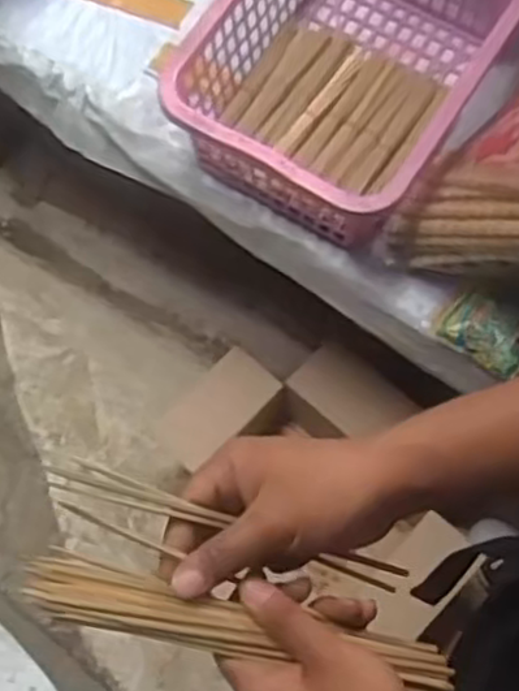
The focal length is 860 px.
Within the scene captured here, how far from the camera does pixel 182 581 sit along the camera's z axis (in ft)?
1.40

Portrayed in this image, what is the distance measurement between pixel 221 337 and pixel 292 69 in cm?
48.6

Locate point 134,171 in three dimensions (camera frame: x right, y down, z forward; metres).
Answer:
(-0.166, -0.222, 1.213)

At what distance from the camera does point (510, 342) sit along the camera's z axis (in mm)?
1005

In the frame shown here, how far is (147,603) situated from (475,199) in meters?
0.69

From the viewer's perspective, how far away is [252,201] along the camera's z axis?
113.4cm

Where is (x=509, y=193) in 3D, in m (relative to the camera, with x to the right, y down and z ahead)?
(0.259, -0.150, 0.944)

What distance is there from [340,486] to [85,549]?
41.47 inches

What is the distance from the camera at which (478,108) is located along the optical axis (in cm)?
118.9

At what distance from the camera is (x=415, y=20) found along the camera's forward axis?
3.956 ft

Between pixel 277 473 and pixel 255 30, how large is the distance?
0.83m

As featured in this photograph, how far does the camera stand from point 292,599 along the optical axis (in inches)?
17.47

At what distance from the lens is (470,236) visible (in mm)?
983

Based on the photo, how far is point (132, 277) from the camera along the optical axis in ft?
5.06

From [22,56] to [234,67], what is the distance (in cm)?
28.2

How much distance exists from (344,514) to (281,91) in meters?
0.81

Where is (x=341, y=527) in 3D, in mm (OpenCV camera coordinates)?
(42, 95, 436)

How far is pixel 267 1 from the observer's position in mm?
1146
